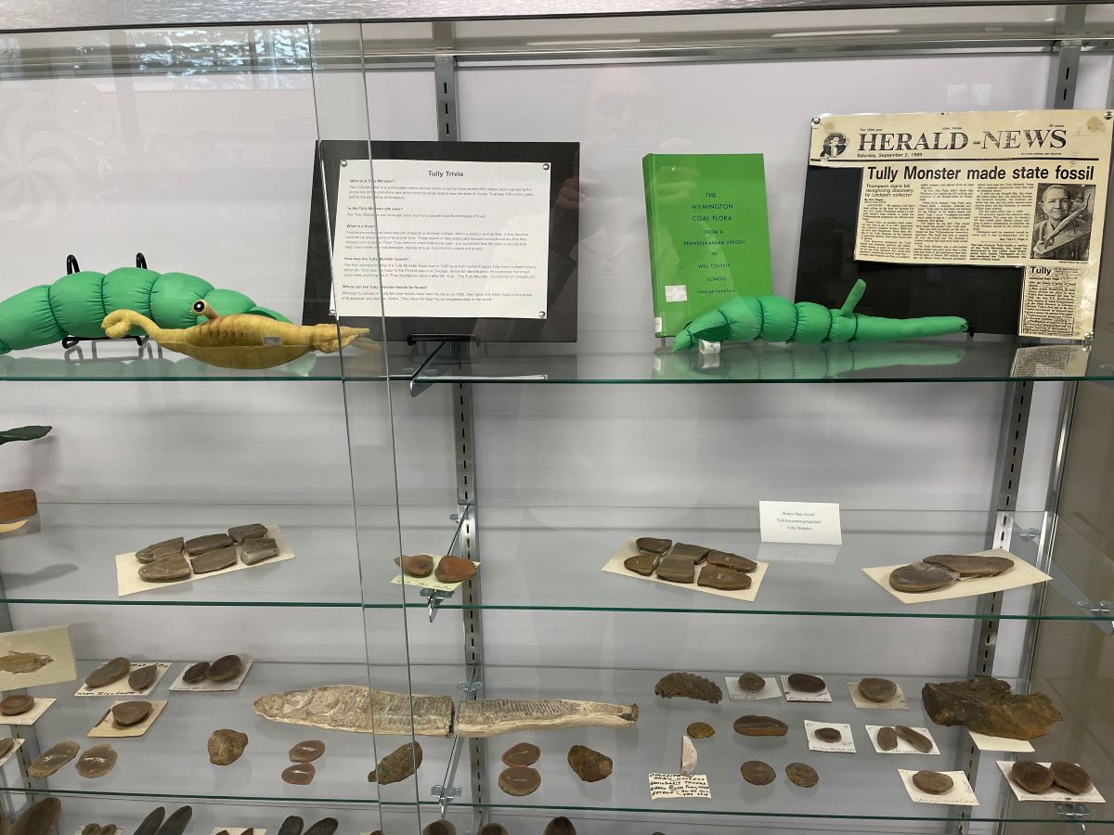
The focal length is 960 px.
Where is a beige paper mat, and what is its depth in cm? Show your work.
Pixel: (965, 586)
Opposite edges: (867, 575), (1047, 575)
Size in pixels = 1047 - 867 = 180 px
Physical size: about 22.8 cm
Depth = focal length * physical size / size in pixels = 960 * 22.8 / 180 = 121.6 cm
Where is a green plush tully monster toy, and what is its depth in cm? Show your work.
Pixel: (807, 323)
Opposite edges: (678, 334), (965, 323)
Size in pixels = sqrt((965 - 678)^2 + (334 - 323)^2) = 287 px
Physical size: about 35.1 cm
Depth = focal length * physical size / size in pixels = 960 * 35.1 / 287 = 117.4 cm
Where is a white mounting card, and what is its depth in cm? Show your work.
Pixel: (442, 239)
Opposite edges: (335, 237), (547, 239)
Size in pixels = sqrt((547 - 335)^2 + (239 - 237)^2) = 212 px
Physical size: about 25.5 cm
Depth = focal length * physical size / size in pixels = 960 * 25.5 / 212 = 115.5 cm
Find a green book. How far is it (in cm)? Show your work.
Pixel: (704, 232)
Opposite edges: (675, 334), (711, 154)
Size in pixels = sqrt((711 - 675)^2 + (334 - 154)^2) = 184 px
Physical size: about 22.9 cm
Depth = focal length * physical size / size in pixels = 960 * 22.9 / 184 = 119.5 cm
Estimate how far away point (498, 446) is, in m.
1.358
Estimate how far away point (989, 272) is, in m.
1.181
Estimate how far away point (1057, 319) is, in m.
1.179
